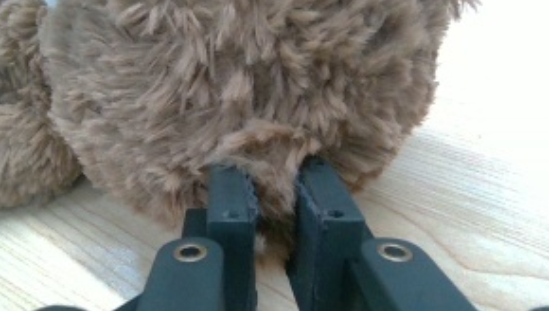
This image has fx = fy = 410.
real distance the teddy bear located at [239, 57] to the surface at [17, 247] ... 13 centimetres
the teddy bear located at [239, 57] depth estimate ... 9 centimetres
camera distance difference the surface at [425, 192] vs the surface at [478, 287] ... 3 centimetres
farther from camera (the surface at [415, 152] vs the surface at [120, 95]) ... the surface at [415, 152]
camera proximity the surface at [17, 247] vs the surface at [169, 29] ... the surface at [169, 29]
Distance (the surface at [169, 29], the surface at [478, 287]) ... 11 centimetres
